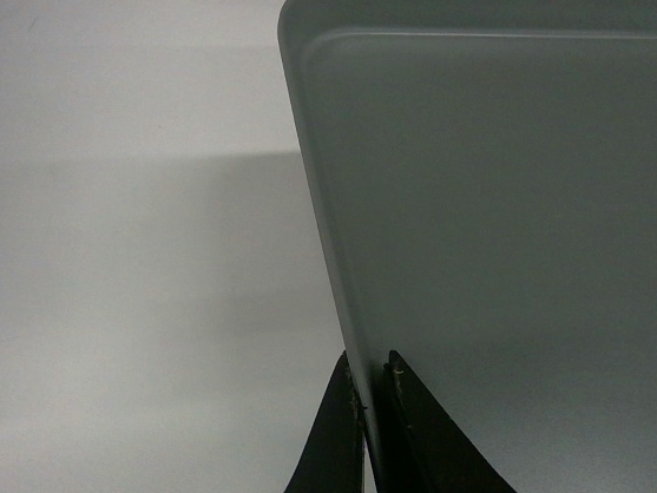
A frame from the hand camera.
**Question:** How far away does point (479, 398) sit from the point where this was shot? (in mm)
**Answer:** ~102 millimetres.

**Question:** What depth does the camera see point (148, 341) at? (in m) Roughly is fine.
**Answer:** ~0.18 metres.

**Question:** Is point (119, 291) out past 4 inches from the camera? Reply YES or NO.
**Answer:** YES.

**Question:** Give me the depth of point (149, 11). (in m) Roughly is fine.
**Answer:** ~0.32 metres.

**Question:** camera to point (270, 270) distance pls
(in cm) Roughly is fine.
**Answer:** ~21 centimetres.

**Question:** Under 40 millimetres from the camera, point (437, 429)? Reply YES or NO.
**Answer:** NO.

